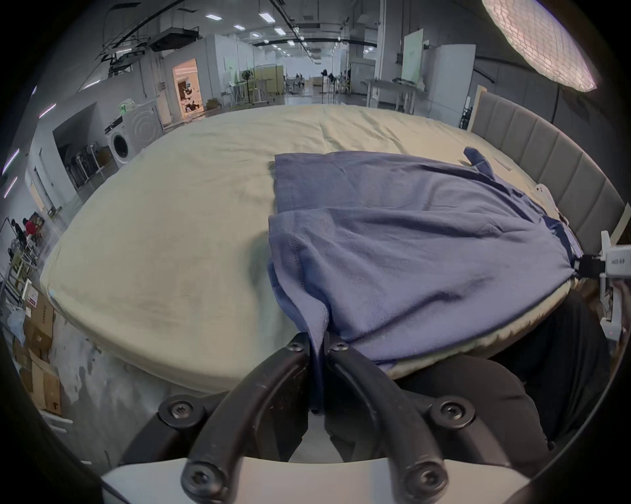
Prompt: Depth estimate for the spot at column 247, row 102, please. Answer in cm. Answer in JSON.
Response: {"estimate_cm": 414.3}

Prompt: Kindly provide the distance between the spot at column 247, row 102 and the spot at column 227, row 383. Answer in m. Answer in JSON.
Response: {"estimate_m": 6.394}

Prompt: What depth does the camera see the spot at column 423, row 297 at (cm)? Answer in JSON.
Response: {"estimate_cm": 12.4}

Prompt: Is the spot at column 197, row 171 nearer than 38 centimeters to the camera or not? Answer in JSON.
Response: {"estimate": true}

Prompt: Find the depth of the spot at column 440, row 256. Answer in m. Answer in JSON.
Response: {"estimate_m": 0.152}

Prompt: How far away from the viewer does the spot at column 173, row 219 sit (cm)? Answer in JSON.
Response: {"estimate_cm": 19.2}

